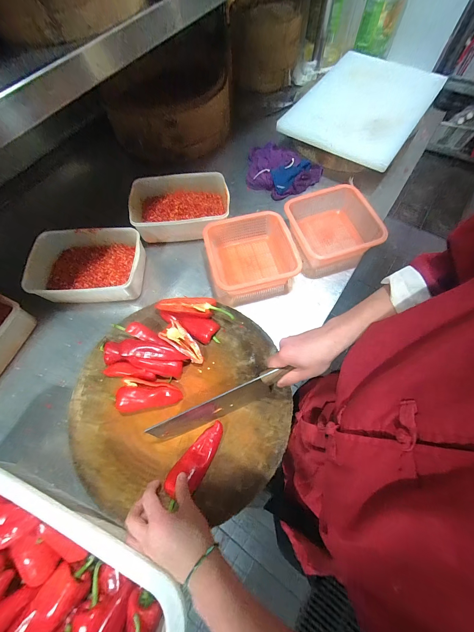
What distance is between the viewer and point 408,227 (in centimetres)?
174.9

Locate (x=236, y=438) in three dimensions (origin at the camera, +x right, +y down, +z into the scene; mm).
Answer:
(0, 225, 461)

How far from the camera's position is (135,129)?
802 millimetres

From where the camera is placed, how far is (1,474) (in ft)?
1.17

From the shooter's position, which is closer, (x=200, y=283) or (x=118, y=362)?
(x=118, y=362)

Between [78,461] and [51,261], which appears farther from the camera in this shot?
[51,261]

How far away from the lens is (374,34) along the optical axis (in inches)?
34.33

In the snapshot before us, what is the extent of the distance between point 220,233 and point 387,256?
156.1 centimetres

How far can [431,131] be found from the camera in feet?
2.83

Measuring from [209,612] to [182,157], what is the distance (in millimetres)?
1061

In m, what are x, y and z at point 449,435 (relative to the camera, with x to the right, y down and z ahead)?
(0.162, 0.092, 0.192)

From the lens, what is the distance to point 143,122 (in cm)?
76.8

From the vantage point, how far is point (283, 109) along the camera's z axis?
1.00m

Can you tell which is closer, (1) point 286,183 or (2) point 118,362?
(2) point 118,362

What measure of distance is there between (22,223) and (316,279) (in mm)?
1055

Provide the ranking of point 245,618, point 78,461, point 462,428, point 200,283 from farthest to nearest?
1. point 200,283
2. point 78,461
3. point 245,618
4. point 462,428

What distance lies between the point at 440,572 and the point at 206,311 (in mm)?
452

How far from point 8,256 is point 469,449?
1.31 metres

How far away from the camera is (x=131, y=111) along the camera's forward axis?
75.0cm

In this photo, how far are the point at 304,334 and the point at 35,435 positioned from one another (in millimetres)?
591

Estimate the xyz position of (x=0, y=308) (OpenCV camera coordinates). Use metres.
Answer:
(-0.590, -0.018, 0.627)

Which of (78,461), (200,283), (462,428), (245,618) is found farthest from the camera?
(200,283)

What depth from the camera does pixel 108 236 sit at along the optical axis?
2.169 ft
